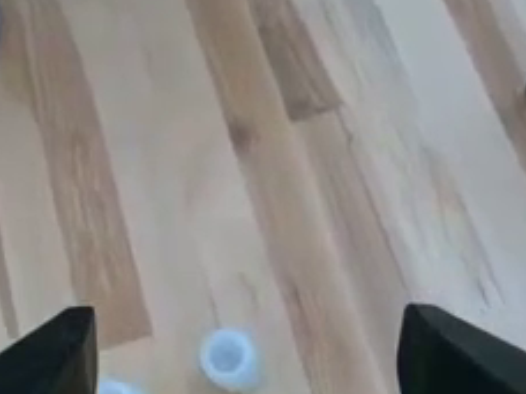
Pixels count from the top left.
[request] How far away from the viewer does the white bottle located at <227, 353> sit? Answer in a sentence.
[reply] The z-distance from the camera to the white bottle located at <227, 353> is 0.445m.
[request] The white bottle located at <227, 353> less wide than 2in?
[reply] yes
